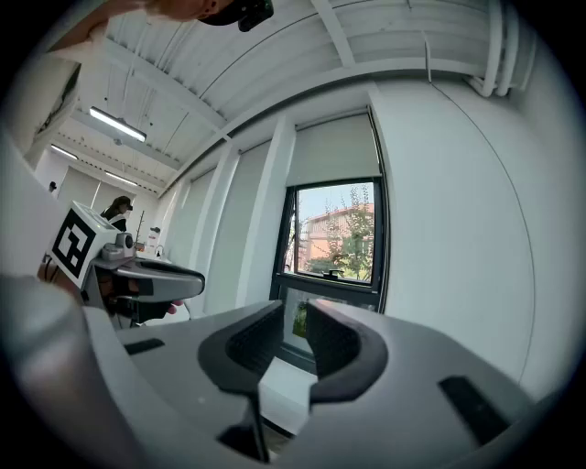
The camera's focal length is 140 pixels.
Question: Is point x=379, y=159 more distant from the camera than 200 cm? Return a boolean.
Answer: false

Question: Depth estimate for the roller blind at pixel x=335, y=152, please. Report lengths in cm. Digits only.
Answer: 97.2

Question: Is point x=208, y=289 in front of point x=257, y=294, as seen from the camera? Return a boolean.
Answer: false

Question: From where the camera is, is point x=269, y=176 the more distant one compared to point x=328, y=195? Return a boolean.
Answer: false

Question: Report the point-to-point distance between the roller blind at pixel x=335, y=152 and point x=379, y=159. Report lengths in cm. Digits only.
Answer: 34.0

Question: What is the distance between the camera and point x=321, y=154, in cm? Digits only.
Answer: 103.2

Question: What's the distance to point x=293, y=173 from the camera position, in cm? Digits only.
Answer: 112.2

